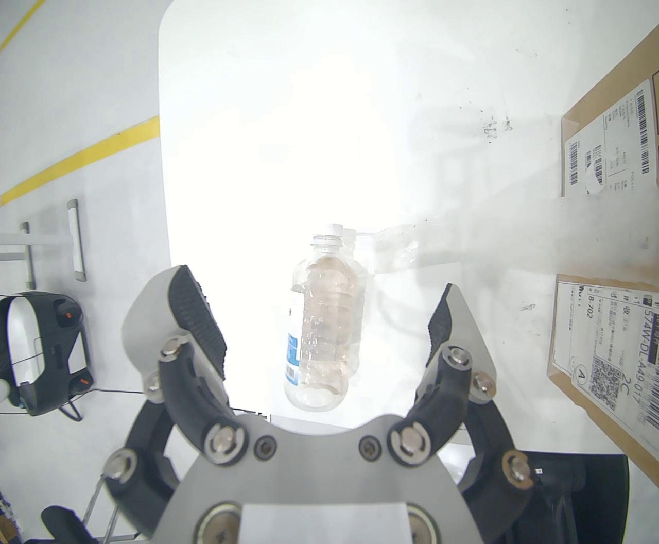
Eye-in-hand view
Out of the spot at column 206, row 35 and the spot at column 131, row 129, which one is the farther away? Answer in a sentence.
Answer: That would be the spot at column 131, row 129.
How far does the spot at column 586, row 359 lie from the point of view of this shot? Tell me briefly.
Answer: 6.3 in, roughly.
Find out if the table at pixel column 246, row 129 is farther than 5.9 in from the camera
Write 1 for yes and 0 for no.
Answer: 1
what's the real distance the table at pixel column 246, row 129 to the spot at column 70, row 139
Answer in a sentence.
Answer: That's roughly 72.8 in.
Let me know the depth of the spot at column 576, row 354. Tell me briefly.
Answer: 6.8 in or so.
Say which is nearer to the lens: the spot at column 584, row 230 or the spot at column 70, row 139. Answer in a sentence.
Answer: The nearer one is the spot at column 584, row 230.
At what distance from the camera does the spot at column 63, row 363 appear? Tell me briefly.
Answer: Somewhere near 49.2 in.
If you stretched a string from the spot at column 586, row 359 straight to the spot at column 63, row 363, how long would it be? Answer in a sentence.
Answer: I get 78.3 in.
